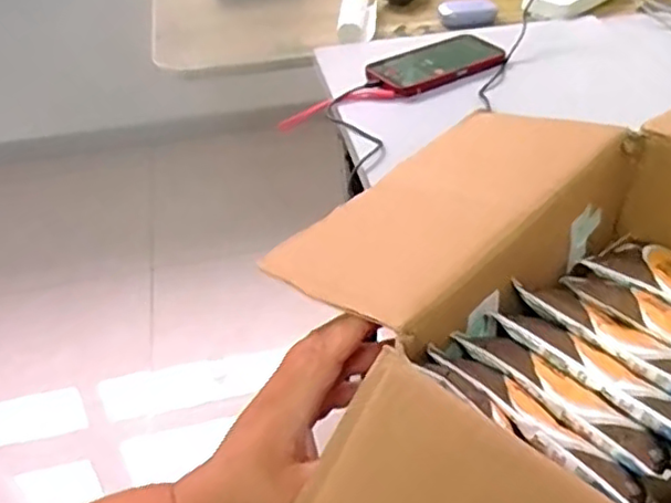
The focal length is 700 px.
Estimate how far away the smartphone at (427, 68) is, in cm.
84.3
